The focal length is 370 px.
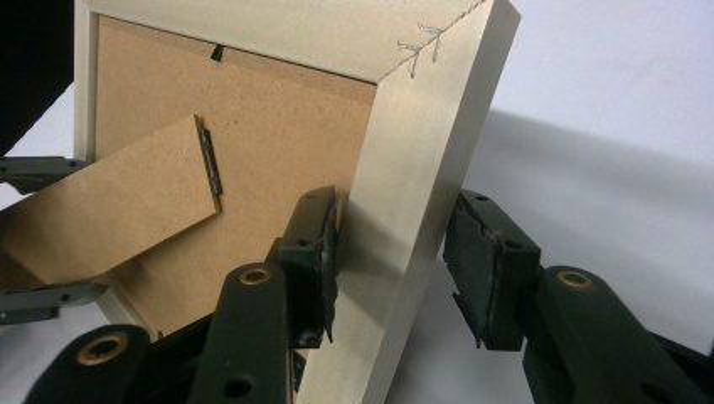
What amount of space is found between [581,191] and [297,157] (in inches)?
5.23

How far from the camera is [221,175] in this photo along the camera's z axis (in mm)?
160

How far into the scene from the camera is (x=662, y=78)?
0.177 meters

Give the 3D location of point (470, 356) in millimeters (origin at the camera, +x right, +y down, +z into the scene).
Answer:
(49, 67, 157)

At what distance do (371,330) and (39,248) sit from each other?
0.187 metres

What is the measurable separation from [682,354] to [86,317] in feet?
1.084

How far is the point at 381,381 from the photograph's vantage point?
0.103 m

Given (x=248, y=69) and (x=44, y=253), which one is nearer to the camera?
(x=248, y=69)

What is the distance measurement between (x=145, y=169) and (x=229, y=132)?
0.046 meters

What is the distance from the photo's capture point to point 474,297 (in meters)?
0.083

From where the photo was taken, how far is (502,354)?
0.153 meters

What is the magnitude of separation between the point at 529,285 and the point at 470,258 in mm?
15

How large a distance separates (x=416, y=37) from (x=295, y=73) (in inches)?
1.90

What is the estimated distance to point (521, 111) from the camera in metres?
0.199

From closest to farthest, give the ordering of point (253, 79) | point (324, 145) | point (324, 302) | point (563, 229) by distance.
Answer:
point (324, 302) < point (324, 145) < point (253, 79) < point (563, 229)

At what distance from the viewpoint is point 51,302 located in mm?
163

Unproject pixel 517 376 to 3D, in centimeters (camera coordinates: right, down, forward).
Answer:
(6.6, 7.1, 14.8)

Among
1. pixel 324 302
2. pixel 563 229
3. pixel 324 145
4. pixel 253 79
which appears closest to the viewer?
pixel 324 302

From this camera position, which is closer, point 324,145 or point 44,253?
point 324,145

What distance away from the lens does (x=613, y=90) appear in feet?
0.604

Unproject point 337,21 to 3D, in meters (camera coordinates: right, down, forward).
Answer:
(-0.005, -0.045, 0.091)

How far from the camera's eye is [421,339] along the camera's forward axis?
16.8 cm

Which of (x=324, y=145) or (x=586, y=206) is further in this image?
(x=586, y=206)
